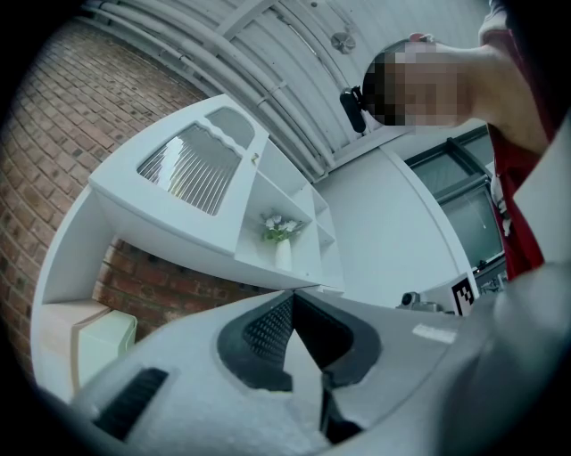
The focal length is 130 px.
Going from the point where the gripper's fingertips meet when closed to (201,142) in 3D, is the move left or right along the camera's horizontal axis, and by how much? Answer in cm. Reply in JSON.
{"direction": "left", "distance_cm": 23.9}

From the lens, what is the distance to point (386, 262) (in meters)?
0.845

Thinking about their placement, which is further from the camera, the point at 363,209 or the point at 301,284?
the point at 363,209

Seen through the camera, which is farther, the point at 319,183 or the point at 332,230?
the point at 319,183

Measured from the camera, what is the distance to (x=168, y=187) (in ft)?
0.653

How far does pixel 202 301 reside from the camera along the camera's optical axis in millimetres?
411

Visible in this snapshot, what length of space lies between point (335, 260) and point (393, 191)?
0.874m

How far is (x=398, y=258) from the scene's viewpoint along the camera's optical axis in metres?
0.798

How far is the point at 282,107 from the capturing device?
37.08 inches

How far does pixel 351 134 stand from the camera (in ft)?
4.617

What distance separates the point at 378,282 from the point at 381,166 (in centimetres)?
117.7

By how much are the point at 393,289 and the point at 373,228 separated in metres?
0.509

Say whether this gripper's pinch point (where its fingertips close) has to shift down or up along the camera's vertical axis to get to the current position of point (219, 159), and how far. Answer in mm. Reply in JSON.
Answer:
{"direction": "up", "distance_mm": 235}

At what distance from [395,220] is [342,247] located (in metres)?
0.509

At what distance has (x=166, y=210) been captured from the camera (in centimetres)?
17.8

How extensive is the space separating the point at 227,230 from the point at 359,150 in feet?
5.778

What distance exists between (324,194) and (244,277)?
1440 mm

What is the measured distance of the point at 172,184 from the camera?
20.8 cm

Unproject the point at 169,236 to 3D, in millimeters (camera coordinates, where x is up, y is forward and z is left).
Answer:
(-18, 192, 207)

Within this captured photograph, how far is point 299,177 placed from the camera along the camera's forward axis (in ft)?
2.720

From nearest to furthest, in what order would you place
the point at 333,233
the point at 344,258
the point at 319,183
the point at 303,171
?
the point at 333,233, the point at 344,258, the point at 303,171, the point at 319,183

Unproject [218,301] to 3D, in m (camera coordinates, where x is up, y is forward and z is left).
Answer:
(-0.300, 0.459, 0.276)

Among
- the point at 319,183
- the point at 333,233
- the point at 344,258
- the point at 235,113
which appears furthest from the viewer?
the point at 319,183

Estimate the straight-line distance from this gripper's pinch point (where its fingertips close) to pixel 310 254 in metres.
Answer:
0.523

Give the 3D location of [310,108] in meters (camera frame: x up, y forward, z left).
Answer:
(1.306, 1.193, -0.245)

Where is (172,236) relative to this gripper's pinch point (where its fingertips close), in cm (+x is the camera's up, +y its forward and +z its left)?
(3.6, 8.0, 20.6)

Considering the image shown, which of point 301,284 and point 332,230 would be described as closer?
point 301,284
